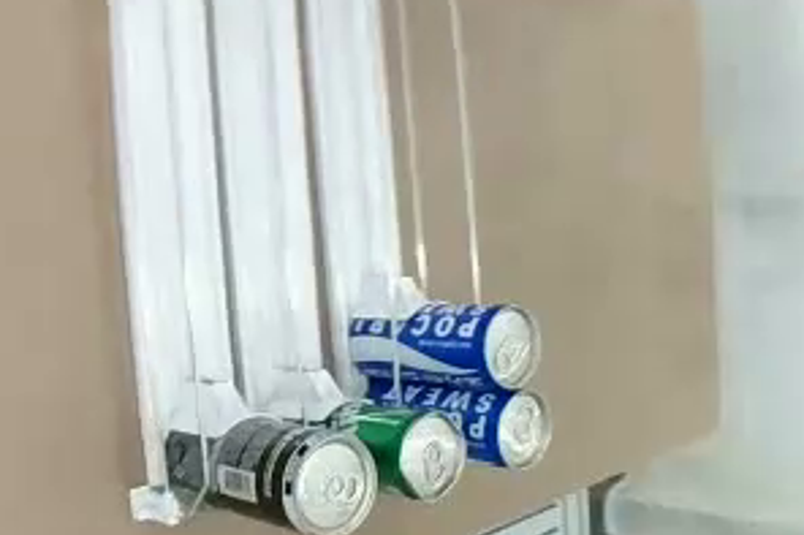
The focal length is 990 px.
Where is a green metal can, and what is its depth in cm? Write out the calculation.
Pixel: (419, 449)
Edges: (399, 493), (405, 409)
Size in the image = √((405 − 399)² + (493 − 409)²) = 84 px
True size ≈ 4.7 cm
Distance = focal length × true size / size in the image = 990 × 4.7 / 84 = 55.4 cm
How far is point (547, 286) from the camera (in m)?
0.835
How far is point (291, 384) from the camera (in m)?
0.628
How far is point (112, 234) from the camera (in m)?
0.564
